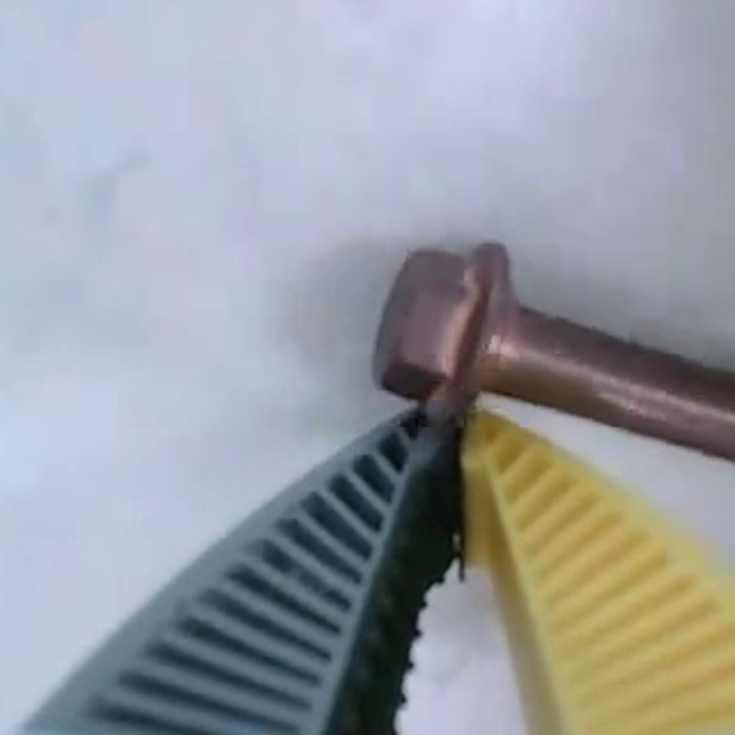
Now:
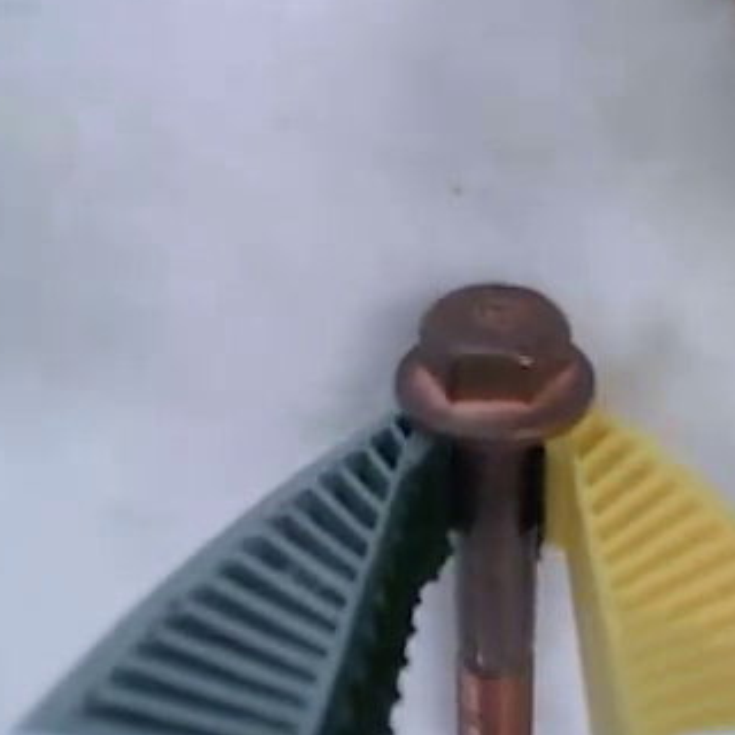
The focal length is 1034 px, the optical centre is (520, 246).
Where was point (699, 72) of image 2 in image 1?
out of view
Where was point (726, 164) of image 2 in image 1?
out of view
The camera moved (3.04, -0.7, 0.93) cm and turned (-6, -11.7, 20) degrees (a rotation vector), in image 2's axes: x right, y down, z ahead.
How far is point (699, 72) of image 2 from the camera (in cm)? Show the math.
Same point in image 1: out of view, so can't triangulate
Depth ≈ 10.7 cm
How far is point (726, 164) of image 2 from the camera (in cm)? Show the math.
Same point in image 1: out of view, so can't triangulate
Depth ≈ 11.0 cm
